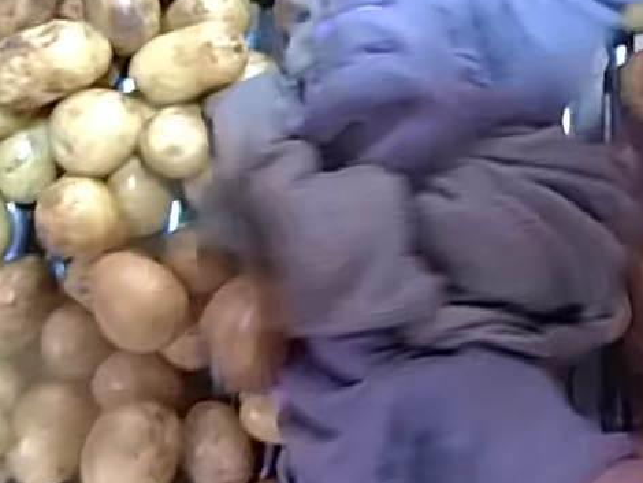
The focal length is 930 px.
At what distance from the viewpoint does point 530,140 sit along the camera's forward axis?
0.37 m

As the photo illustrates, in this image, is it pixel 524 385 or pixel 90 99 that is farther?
pixel 90 99

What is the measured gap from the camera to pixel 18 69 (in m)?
0.41

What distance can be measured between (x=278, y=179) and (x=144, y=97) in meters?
0.10

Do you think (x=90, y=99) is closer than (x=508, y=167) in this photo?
No

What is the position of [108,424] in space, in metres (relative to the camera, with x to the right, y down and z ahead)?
(-0.090, 0.077, 0.424)

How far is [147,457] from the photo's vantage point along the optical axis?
1.400 ft

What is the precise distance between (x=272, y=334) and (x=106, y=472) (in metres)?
0.10

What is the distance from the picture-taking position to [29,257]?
46.3 cm

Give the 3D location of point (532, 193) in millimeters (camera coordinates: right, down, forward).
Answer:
(85, -19, 367)

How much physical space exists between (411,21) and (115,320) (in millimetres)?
179

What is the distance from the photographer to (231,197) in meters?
0.41

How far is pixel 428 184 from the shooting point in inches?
14.84

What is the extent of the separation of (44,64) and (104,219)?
0.07 m

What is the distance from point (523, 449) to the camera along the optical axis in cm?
35.9

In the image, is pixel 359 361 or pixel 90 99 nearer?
pixel 359 361

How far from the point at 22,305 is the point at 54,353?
0.088 feet

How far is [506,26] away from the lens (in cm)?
36.5

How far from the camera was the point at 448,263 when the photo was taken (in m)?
0.38

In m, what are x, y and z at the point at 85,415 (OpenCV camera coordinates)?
(-0.108, 0.078, 0.454)

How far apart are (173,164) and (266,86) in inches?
2.21
